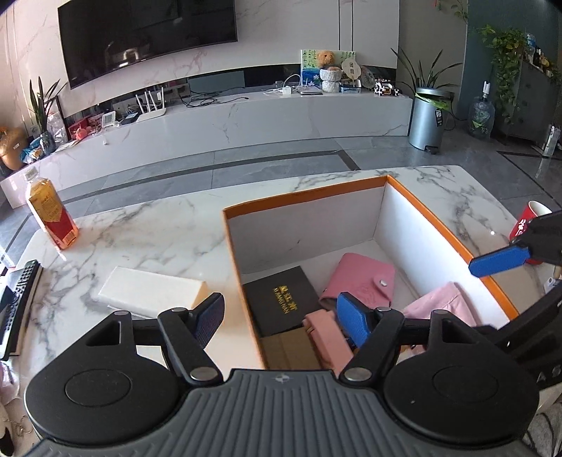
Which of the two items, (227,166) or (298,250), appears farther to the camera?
(227,166)

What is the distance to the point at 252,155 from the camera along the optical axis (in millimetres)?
1469

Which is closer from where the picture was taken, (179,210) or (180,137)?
(179,210)

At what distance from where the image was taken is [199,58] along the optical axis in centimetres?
133.0

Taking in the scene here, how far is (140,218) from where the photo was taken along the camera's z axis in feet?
1.482

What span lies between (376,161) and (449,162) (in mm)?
559

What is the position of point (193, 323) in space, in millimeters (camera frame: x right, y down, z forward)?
(-36, 36, 98)

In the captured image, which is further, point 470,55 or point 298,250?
point 470,55

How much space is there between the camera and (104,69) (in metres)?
1.133

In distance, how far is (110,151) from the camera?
4.510 ft

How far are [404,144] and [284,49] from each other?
3.327 feet

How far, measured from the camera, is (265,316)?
262 millimetres

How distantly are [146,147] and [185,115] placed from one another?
33.0 cm

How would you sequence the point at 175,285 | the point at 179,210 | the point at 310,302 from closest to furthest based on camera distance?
the point at 310,302
the point at 175,285
the point at 179,210

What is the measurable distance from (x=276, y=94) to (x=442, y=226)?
1.522 m

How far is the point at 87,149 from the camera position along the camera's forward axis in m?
1.319

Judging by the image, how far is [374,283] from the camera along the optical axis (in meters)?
0.278

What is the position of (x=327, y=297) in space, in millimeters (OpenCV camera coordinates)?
(47, 65, 265)

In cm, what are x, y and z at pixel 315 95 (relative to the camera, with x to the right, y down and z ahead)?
(20.7, -84.8, 142.5)

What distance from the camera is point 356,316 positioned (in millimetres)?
112

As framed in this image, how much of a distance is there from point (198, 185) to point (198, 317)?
127.3cm

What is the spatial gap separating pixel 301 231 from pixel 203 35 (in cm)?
153.2

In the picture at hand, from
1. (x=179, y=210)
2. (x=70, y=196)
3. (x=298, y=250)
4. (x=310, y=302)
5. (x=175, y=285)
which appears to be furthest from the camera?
(x=70, y=196)
